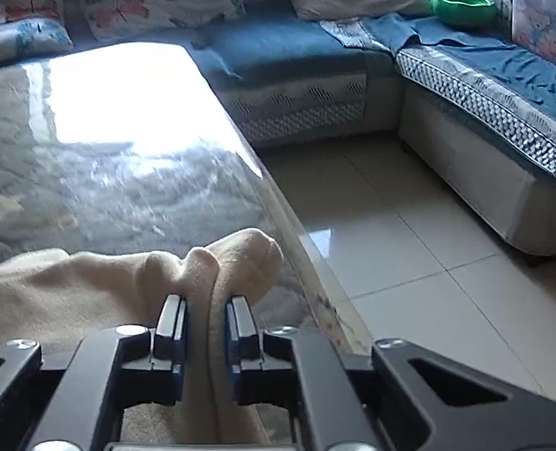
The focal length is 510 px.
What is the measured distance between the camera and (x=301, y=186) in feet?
4.96

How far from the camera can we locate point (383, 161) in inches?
64.78

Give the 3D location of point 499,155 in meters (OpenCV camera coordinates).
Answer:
(0.584, -0.170, 1.217)

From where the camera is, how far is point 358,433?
0.06 metres

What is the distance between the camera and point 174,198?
295 millimetres

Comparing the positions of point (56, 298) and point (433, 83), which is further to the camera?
point (433, 83)

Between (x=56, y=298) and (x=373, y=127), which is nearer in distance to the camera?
(x=56, y=298)

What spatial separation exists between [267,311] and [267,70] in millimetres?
1315

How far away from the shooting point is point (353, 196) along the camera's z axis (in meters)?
1.48

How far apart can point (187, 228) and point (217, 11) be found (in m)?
1.67

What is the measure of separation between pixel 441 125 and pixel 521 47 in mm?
526

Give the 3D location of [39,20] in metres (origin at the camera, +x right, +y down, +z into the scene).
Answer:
(-0.809, -0.704, 1.486)

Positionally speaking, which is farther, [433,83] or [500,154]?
[433,83]

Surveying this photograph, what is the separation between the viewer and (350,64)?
1.51 metres

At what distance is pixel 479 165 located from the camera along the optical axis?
51.48 inches

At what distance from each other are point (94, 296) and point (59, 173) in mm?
170

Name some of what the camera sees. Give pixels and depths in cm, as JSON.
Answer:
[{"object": "blue sofa", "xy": [299, 55], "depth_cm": 146.9}]

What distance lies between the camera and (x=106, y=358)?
0.265 feet
